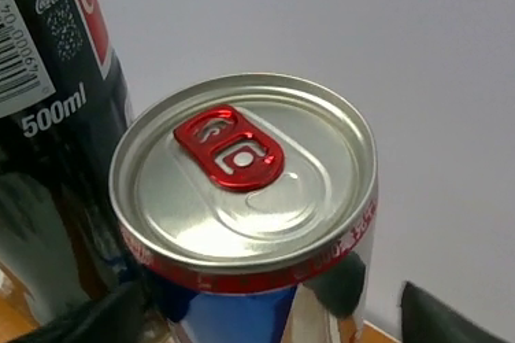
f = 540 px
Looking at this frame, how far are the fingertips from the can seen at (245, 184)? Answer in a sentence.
The can seen at (245, 184) lies roughly 2.2 inches from the fingertips.
